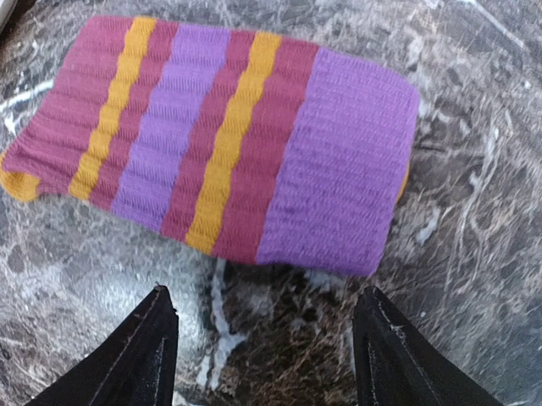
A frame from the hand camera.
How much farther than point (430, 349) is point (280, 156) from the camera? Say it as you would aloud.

Four centimetres

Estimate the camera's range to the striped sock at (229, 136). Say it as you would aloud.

Ten centimetres

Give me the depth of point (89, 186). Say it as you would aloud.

Ten centimetres

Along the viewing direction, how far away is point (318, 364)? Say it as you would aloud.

Ten centimetres

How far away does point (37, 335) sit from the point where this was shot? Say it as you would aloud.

Eleven centimetres

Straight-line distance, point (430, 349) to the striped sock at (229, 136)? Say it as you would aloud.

Nine centimetres

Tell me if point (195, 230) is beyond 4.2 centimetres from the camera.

Yes

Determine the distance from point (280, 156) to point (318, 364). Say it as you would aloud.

Eight centimetres

